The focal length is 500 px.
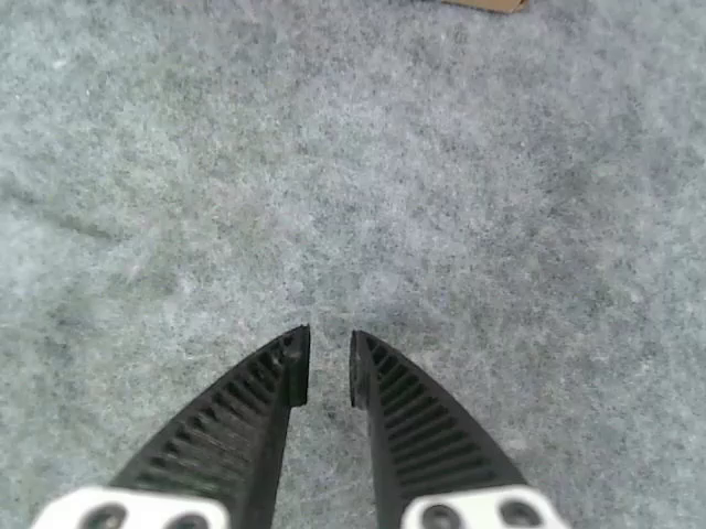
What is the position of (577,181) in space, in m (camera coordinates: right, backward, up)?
(0.068, -0.157, 0.026)

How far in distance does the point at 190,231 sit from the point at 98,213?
0.025 meters

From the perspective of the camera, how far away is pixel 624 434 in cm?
14.9

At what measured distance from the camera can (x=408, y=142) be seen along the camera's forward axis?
152mm

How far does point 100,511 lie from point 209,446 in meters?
0.020

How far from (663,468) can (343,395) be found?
9.9 cm

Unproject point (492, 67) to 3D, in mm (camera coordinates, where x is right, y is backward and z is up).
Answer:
(42, -160, 63)

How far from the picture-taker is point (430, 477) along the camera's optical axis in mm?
83

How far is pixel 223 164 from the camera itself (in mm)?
145

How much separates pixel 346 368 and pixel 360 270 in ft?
0.093

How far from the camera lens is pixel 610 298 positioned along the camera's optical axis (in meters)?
0.153

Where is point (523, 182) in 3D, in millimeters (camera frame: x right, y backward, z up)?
(50, -155, 26)

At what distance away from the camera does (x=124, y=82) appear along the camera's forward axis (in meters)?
0.144

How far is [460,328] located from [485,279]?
0.056ft

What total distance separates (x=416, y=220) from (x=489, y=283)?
0.029 m

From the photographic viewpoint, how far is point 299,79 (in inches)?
5.95

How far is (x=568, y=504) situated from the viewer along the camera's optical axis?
0.472 ft

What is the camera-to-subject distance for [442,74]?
0.157 m
